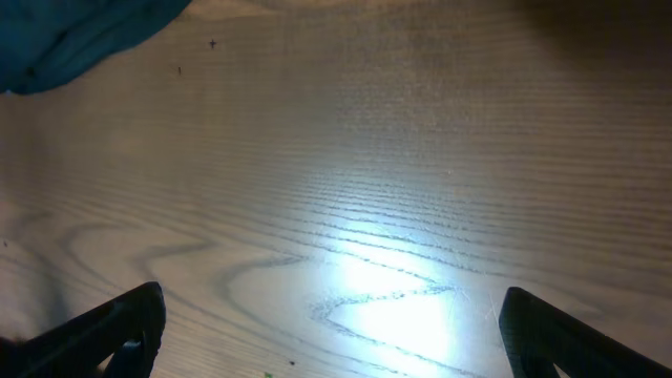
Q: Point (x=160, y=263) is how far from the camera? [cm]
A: 33 cm
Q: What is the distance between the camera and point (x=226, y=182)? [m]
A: 0.28 m
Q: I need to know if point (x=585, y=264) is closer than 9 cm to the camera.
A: No
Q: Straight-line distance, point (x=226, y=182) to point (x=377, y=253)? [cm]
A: 13 cm
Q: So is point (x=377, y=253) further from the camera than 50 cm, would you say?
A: No
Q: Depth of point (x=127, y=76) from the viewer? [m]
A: 0.29 m
